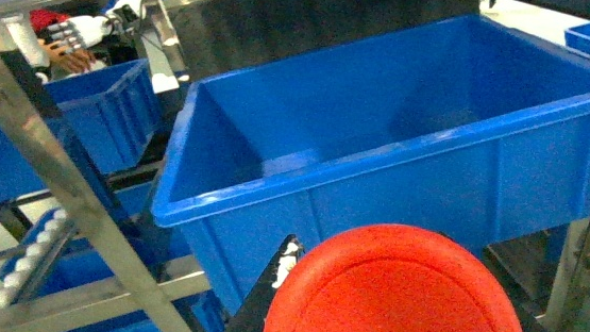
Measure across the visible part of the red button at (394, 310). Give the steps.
Actual size ≈ 3.7 cm
Edges: (269, 310), (515, 310)
Apparent size = 515 − 269 = 246 px
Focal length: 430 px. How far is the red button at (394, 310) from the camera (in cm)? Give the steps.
Distance from the camera = focal length × actual size / apparent size = 430 × 3.7 / 246 = 6.5 cm
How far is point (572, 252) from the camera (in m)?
0.736
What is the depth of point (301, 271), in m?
0.064
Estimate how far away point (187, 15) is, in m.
0.633
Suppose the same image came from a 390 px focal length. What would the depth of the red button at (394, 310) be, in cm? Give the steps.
Distance from the camera = focal length × actual size / apparent size = 390 × 3.7 / 246 = 5.9 cm
